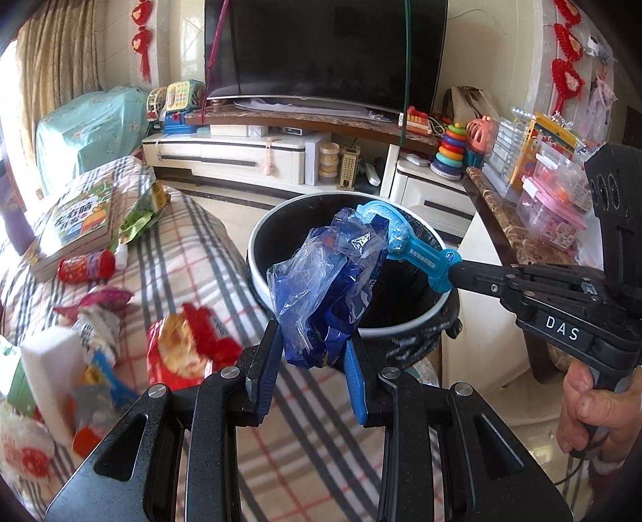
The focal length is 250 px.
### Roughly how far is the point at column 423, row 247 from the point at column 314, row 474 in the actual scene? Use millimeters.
I'd say 177 millimeters.

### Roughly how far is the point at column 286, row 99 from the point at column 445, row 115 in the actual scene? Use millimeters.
I'd say 802 millimeters.

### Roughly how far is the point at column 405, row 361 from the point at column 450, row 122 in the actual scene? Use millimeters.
I'd say 1174 millimeters.

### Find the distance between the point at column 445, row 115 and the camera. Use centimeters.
Looks like 91.3 centimeters.

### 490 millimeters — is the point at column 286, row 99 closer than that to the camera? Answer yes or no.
No.

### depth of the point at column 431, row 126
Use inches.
I'd estimate 34.0 inches.

